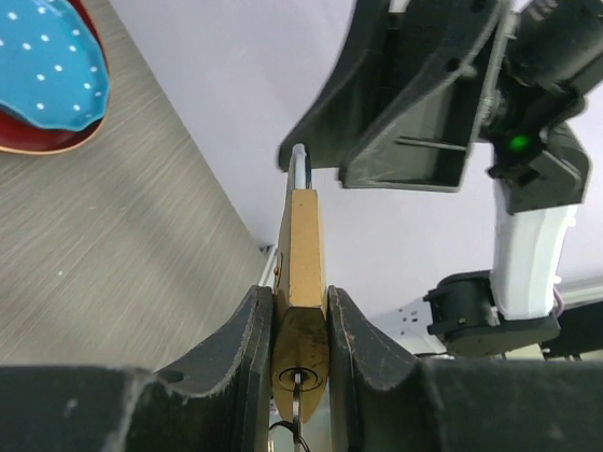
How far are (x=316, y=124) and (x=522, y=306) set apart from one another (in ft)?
1.152

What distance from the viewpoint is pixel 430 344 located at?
0.554 metres

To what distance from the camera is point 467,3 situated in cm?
20.7

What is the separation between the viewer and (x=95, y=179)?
1.759 feet

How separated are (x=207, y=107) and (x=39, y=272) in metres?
0.437

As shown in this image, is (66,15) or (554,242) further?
(66,15)

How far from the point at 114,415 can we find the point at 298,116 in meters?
0.753

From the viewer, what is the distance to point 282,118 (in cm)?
76.3

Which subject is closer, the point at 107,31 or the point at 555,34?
the point at 555,34

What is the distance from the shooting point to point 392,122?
0.677ft

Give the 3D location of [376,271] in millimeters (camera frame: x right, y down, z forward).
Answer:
(164, 101, 925)

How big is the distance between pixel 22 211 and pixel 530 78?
0.472m

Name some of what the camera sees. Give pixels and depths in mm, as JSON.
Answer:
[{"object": "big brass padlock", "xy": [305, 245], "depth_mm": 124}]

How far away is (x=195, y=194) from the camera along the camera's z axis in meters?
0.723

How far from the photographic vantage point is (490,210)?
790 millimetres

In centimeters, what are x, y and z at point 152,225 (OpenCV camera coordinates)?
(-21.3, -0.1, 60.8)

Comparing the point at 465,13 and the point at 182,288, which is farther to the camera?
the point at 182,288

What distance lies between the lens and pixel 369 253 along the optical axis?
90.1cm
